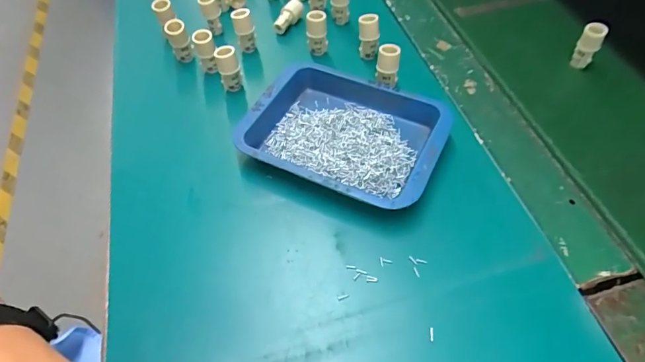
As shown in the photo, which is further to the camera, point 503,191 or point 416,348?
point 503,191

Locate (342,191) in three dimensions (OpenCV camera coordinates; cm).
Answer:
(1.5, 0.8, 30.7)

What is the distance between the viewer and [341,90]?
1.270 feet

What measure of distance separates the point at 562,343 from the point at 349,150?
19.7cm

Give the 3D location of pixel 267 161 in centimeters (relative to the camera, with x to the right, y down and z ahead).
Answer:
(-4.2, -1.5, 32.5)

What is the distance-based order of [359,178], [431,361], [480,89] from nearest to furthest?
[431,361] → [359,178] → [480,89]

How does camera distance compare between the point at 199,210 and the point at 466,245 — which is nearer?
the point at 466,245

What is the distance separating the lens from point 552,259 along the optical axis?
11.55 inches

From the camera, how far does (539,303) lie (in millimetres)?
277

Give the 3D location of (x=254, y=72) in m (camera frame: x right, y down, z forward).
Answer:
(-0.072, -0.115, 0.443)

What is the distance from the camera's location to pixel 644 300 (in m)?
0.275

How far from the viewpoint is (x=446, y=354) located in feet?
0.856

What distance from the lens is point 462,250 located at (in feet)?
0.975

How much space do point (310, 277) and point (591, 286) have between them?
0.190 m

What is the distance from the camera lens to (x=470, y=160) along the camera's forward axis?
1.109 feet

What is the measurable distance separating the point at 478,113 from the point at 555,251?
14.1 cm

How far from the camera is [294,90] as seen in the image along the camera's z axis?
39.0 cm

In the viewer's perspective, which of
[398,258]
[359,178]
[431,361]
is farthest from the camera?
[359,178]

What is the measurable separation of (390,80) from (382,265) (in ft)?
0.589

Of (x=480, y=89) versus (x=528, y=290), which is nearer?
(x=528, y=290)

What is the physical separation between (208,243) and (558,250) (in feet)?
0.841

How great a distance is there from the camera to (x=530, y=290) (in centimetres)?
28.2

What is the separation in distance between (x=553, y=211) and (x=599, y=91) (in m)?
0.189
